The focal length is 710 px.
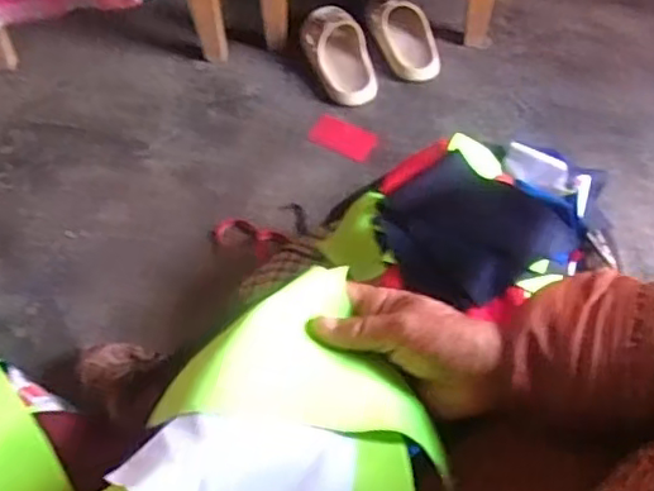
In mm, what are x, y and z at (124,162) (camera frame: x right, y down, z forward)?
(-298, -126, 1095)

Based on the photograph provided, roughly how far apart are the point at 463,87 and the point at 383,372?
2.713ft

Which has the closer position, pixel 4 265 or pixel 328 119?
pixel 4 265

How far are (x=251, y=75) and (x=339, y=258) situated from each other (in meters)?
0.508

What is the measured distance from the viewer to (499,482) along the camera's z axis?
412 millimetres

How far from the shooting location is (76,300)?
0.987m

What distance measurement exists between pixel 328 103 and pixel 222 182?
0.216 m

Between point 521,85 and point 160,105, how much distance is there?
1.933 feet

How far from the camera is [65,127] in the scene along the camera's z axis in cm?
113.4

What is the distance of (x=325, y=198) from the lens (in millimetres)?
1022

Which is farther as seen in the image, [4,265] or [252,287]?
[4,265]

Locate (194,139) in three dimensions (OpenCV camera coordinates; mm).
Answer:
(-200, -164, 1113)

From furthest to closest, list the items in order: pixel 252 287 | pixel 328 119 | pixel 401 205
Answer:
pixel 328 119 > pixel 252 287 > pixel 401 205

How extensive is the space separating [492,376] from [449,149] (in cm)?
45.5

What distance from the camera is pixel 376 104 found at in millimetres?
1157

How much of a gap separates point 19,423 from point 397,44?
35.98 inches

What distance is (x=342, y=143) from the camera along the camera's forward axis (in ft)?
3.623

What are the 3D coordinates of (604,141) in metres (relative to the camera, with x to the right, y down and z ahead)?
(0.439, -0.166, 1.081)

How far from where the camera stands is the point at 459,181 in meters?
0.786

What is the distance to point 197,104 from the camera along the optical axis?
3.800ft

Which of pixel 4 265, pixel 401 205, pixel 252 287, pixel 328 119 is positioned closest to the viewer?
pixel 401 205

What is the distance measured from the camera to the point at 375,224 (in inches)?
30.07
